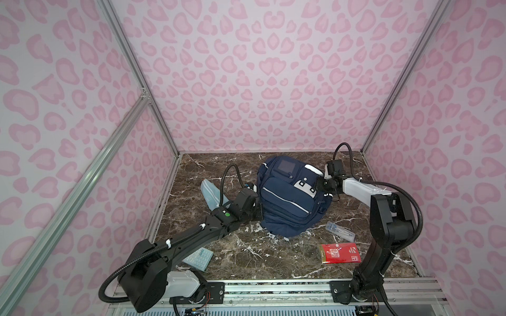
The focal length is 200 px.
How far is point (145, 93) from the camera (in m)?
0.925
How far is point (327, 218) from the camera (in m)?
0.948
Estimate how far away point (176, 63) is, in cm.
87.0
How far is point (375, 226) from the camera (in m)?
0.527
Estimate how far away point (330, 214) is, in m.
0.962
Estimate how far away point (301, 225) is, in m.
0.853
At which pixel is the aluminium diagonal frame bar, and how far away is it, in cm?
(144, 98), 91.3 cm
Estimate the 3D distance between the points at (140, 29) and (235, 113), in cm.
51.0
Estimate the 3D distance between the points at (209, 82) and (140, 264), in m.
0.793
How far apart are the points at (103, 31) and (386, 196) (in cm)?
109.1
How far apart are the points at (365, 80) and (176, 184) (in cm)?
109.2
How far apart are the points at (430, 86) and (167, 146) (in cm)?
131.8
